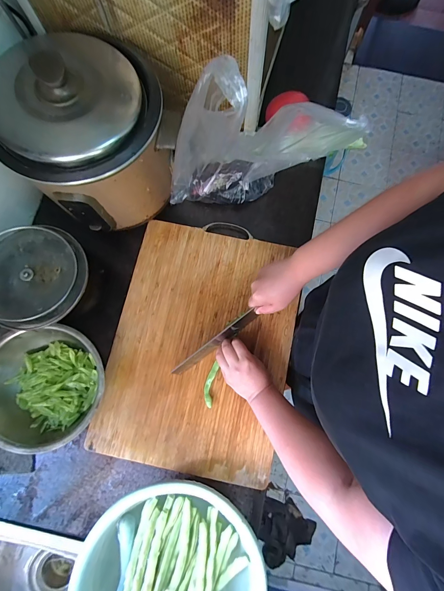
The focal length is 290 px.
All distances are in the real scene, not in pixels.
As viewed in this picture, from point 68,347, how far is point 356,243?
528mm

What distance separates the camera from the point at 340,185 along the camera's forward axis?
1434 millimetres

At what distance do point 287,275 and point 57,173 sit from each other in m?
0.354

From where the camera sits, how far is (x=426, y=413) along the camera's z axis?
193mm

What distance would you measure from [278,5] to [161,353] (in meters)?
0.528

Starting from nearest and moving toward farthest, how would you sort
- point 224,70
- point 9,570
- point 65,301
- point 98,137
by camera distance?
point 224,70 → point 98,137 → point 65,301 → point 9,570

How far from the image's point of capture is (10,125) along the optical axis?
402 millimetres

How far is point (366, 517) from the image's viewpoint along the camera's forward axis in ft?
0.852

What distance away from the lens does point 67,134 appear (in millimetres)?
405

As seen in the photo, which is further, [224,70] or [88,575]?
[88,575]

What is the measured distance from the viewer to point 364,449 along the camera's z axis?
0.221 metres

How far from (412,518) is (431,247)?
19.5 centimetres

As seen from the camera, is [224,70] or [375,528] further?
[224,70]

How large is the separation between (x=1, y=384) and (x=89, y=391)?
0.143m

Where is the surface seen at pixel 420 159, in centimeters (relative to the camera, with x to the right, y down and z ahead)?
(104.9, -71.8, 143.7)

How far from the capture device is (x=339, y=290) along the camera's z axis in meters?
0.280

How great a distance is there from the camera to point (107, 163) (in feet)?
1.336

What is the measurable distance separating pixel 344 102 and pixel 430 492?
1281mm

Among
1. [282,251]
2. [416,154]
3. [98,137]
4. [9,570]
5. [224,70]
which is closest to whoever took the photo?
[224,70]

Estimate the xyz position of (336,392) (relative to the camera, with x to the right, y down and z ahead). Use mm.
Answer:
(104, 87, 253)

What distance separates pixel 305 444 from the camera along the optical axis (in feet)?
1.214

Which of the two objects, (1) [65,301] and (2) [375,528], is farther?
(1) [65,301]

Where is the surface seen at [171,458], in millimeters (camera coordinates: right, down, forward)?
(-86, 284, 506)
